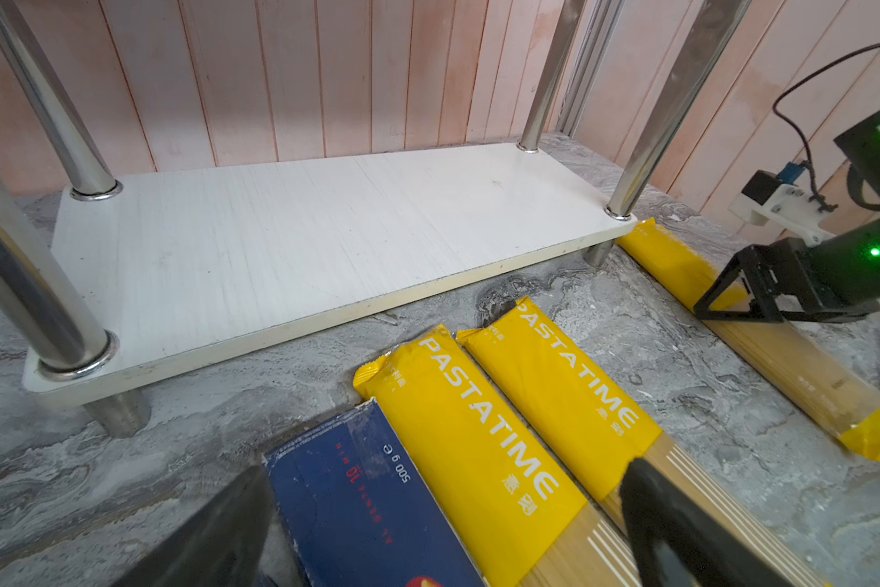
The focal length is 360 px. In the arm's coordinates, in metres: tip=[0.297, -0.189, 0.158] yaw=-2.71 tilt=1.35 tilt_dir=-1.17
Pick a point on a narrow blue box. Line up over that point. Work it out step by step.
Narrow blue box: at (368, 527)
Where the gripper would land: below the picture
Offset right in the picture: about -0.022 m
Offset up in the picture: about 0.023 m
Picture right, in the arm's axes = (cos(yaw), sin(yaw)) = (cos(-2.71), sin(-2.71)) = (-0.908, -0.418)
Picture up, in the arm's axes = (-sin(yaw), cos(yaw)) = (0.418, -0.908)
Move = offset right * picture right + offset up * picture up = -0.022 * (-0.908, -0.418) + 0.023 * (0.418, -0.908) = (0.030, -0.012) m
Goal = tip + move = (0.297, -0.189) + (0.030, -0.012) = (0.327, -0.201) m
Distance to move = sqrt(0.030^2 + (-0.012)^2) = 0.032 m
Lined up before the move (within 0.02 m)? 0.032 >= 0.02, so no
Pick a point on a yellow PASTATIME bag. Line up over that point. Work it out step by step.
Yellow PASTATIME bag: at (510, 499)
Where the gripper would land: below the picture
Offset right in the picture: about 0.056 m
Offset up in the picture: about 0.043 m
Picture right, in the arm's axes = (cos(yaw), sin(yaw)) = (cos(-2.71), sin(-2.71)) = (-0.908, -0.418)
Picture up, in the arm's axes = (-sin(yaw), cos(yaw)) = (0.418, -0.908)
Move = offset right * picture right + offset up * picture up = 0.056 * (-0.908, -0.418) + 0.043 * (0.418, -0.908) = (-0.033, -0.062) m
Goal = tip + move = (0.297, -0.189) + (-0.033, -0.062) = (0.264, -0.251) m
Distance to move = sqrt((-0.033)^2 + (-0.062)^2) = 0.070 m
Lined up before the move (within 0.02 m)? 0.070 >= 0.02, so no
